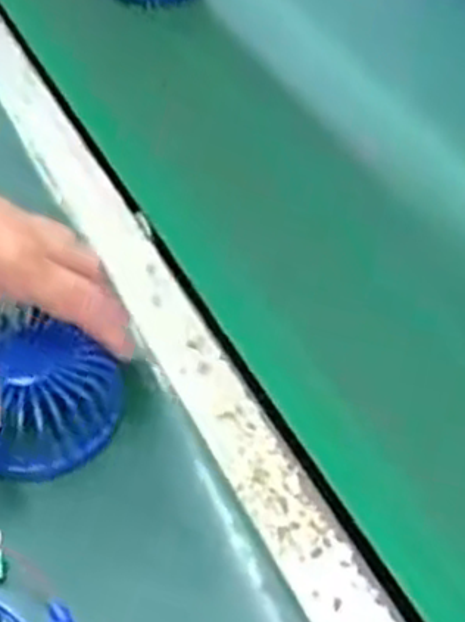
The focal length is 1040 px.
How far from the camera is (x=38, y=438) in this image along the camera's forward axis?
464 millimetres

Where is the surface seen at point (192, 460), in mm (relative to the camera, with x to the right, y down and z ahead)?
(-18, 65, 451)

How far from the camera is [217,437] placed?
49.1 centimetres

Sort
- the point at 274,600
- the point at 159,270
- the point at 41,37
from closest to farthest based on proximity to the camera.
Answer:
the point at 274,600
the point at 159,270
the point at 41,37

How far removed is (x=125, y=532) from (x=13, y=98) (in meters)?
0.35

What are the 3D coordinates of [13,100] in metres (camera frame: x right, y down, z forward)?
(-0.144, -0.138, 0.674)

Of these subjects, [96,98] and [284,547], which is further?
[96,98]

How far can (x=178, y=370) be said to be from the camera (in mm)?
522

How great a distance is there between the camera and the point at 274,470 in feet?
1.57

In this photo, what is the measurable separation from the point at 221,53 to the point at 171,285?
272mm

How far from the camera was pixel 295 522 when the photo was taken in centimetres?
46.1

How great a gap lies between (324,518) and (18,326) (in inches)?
6.59

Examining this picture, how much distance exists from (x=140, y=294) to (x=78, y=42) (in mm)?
344

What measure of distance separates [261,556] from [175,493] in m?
0.04

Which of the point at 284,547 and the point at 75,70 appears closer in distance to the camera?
the point at 284,547

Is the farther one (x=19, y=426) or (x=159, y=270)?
(x=159, y=270)

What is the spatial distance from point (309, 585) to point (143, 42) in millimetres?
503

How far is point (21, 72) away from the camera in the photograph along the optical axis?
71.1 cm

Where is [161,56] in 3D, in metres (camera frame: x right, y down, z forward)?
(-0.055, -0.196, 0.800)

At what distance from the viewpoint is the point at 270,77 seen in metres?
0.76

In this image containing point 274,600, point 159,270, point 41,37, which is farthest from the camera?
point 41,37

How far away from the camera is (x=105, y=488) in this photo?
45.7cm

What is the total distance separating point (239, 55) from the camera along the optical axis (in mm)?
764
